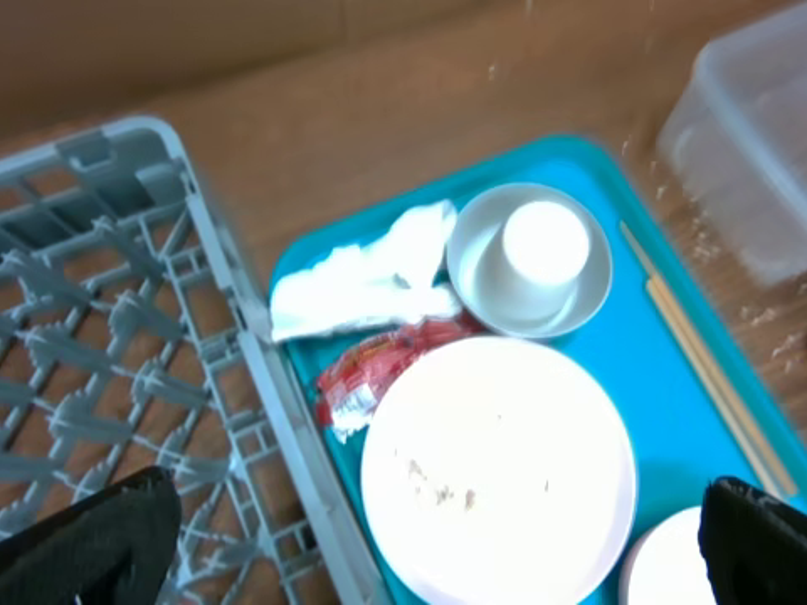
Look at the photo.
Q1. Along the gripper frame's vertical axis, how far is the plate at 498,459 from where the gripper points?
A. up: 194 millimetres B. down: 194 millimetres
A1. B

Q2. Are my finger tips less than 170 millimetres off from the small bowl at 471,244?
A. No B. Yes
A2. A

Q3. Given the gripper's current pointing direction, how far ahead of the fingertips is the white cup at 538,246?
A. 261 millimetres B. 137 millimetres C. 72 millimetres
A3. A

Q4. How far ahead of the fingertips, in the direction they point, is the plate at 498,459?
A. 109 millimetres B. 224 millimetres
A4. B

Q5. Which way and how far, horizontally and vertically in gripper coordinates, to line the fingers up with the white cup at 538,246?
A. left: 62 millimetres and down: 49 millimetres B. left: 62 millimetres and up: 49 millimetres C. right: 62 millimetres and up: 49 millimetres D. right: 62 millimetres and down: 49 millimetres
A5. D

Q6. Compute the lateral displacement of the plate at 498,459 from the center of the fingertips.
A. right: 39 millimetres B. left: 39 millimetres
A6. A

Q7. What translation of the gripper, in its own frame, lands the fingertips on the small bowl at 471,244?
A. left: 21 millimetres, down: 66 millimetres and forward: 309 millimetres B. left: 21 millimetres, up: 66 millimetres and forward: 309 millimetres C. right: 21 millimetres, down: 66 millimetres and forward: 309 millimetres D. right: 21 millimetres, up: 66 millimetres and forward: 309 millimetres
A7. C

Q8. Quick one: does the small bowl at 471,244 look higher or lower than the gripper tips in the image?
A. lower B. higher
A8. B

